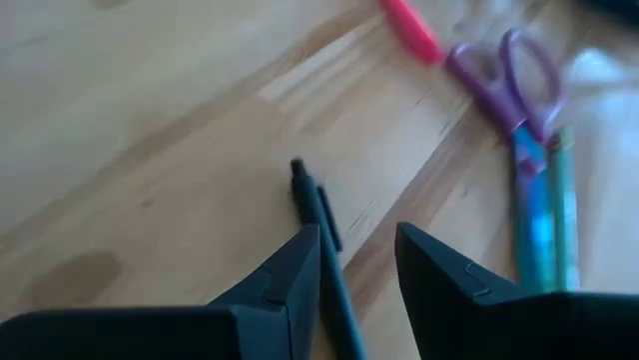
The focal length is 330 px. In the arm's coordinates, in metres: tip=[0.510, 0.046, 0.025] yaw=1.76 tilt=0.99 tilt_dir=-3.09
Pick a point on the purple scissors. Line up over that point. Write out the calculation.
Purple scissors: pixel (491, 84)
Where the gripper would land: (340, 261)
Gap right in the picture ≈ 0.095 m
Gap up in the picture ≈ 0.118 m
Picture right, in the arm's axes = (cos(yaw), sin(yaw)) = (cos(1.76), sin(1.76)) = (-0.188, 0.982)
Picture up, in the arm's axes = (-sin(yaw), cos(yaw)) = (-0.982, -0.188)
Move = gap right * picture right + gap up * picture up = 0.095 * (-0.188, 0.982) + 0.118 * (-0.982, -0.188) = (-0.134, 0.071) m
Target = tip + move = (0.510, 0.046) + (-0.134, 0.071) = (0.376, 0.117) m
Length of the move = sqrt((-0.134)^2 + 0.071^2) = 0.152 m
Lined up to begin with (within 0.02 m)? 0.152 >= 0.02, so no
